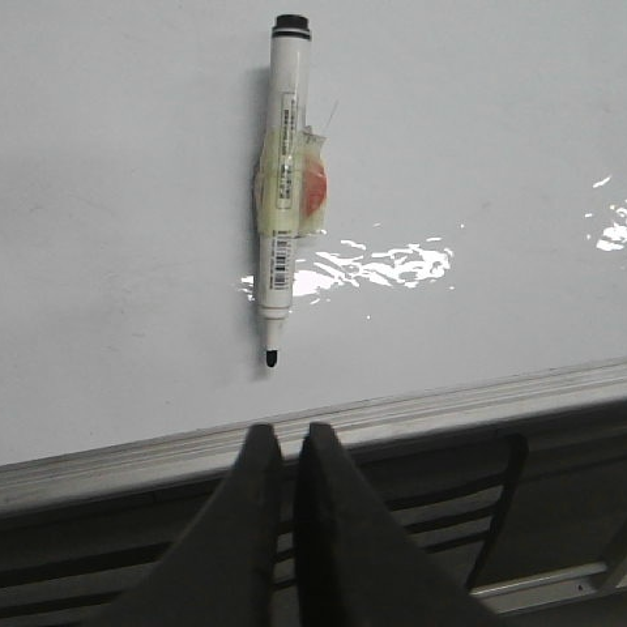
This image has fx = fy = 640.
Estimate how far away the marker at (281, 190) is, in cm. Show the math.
Real size ≈ 1.6 cm
Endpoints: (261, 189), (302, 191)
Apparent size = sqrt((302 - 261)^2 + (191 - 189)^2) = 41 px
Distance = focal length * real size / apparent size = 640 * 1.6 / 41 = 25.0 cm
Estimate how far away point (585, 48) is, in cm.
28.8
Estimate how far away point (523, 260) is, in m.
0.293
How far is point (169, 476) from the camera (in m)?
0.275
